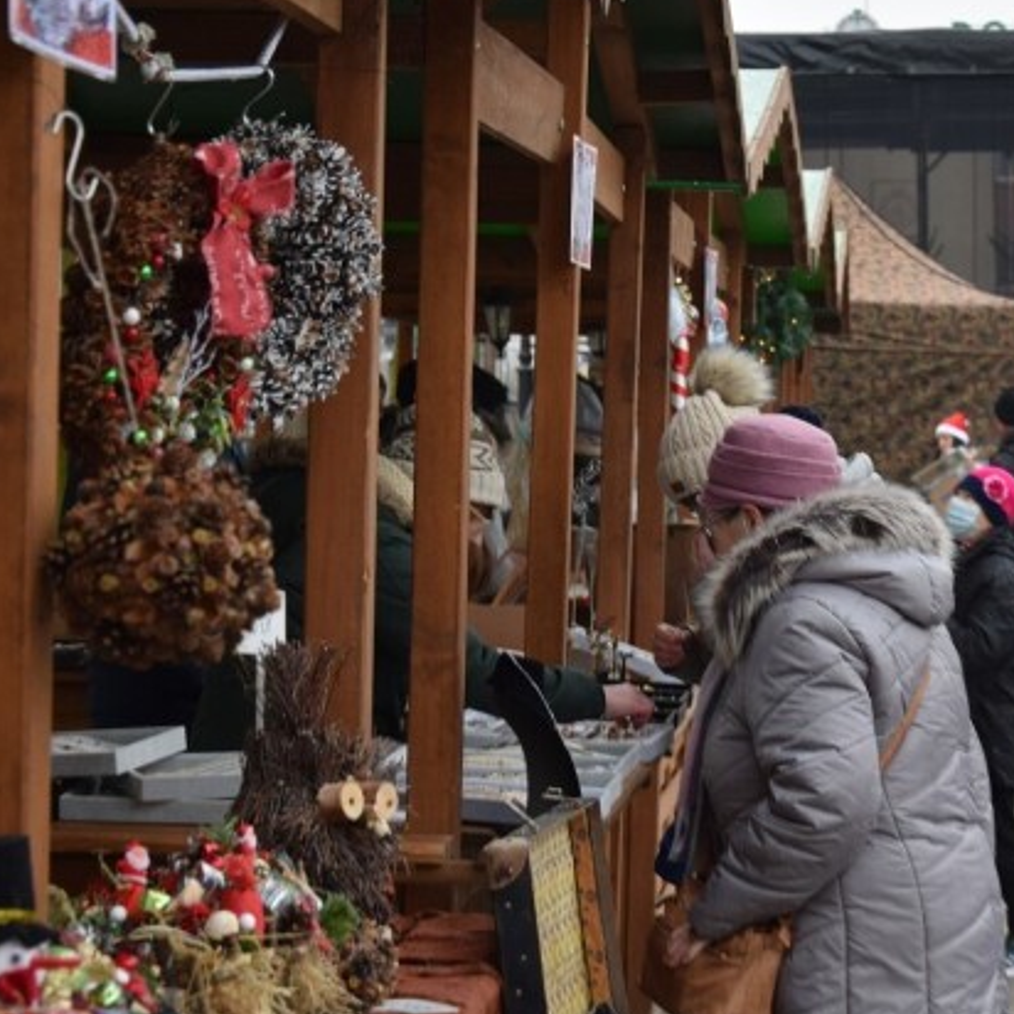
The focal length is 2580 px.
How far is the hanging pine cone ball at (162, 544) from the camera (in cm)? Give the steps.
Endpoints: (46, 557), (272, 557)
Real size ≈ 25.9 cm
Size in the image = 272 − 46 = 226 px
Distance = focal length × real size / size in the image = 2580 × 25.9 / 226 = 295.7 cm
